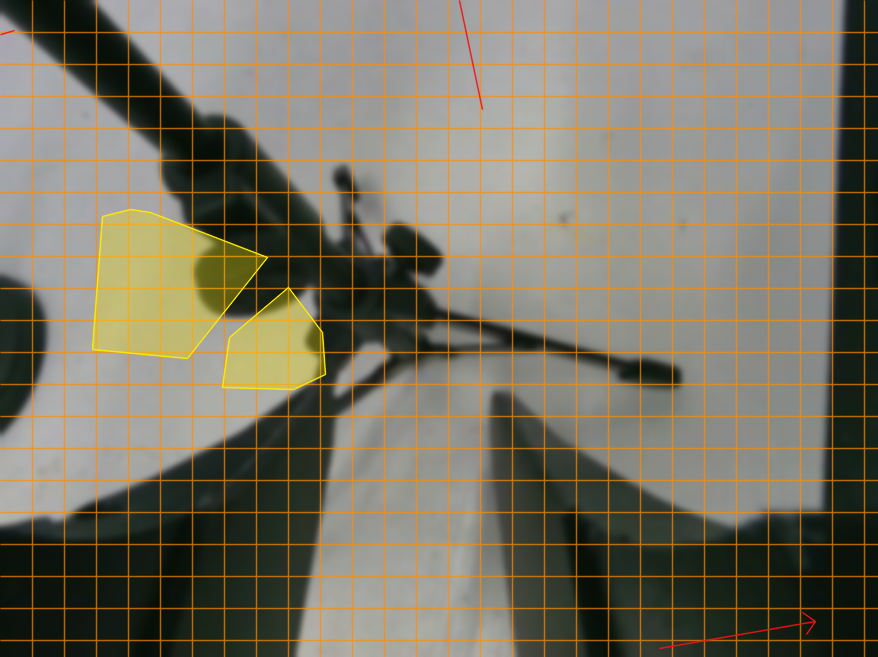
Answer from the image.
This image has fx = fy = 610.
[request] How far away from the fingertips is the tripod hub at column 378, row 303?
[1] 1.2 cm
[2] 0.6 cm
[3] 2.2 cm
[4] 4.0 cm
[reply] 4
